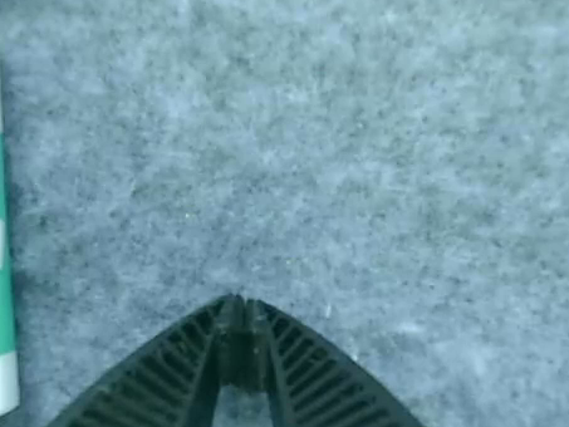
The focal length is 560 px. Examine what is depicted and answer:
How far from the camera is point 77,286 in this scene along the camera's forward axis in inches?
5.00

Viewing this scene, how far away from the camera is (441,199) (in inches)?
4.89

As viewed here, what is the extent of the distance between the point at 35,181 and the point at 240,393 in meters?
0.07

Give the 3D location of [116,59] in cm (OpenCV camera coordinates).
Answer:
(-3.8, -3.5, 12.8)

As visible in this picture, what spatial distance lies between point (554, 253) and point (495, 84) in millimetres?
39

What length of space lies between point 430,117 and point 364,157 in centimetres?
1.7

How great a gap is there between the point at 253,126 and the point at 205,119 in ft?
0.04

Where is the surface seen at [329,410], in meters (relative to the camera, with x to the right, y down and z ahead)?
(0.007, 0.032, 0.091)

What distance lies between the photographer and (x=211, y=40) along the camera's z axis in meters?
0.13

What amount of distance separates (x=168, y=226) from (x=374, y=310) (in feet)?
0.16

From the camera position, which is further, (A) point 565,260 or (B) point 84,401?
(A) point 565,260

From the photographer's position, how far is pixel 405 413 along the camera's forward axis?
9.1 centimetres

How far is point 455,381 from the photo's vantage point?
0.403ft

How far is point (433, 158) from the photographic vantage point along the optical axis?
12.5cm

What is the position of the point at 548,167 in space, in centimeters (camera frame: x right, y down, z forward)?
(5.7, -1.0, 12.3)

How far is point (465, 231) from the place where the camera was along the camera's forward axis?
0.406 feet

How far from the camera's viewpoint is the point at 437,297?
124 mm

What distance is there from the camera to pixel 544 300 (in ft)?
0.40

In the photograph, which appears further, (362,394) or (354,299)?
(354,299)

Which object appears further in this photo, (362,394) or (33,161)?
(33,161)
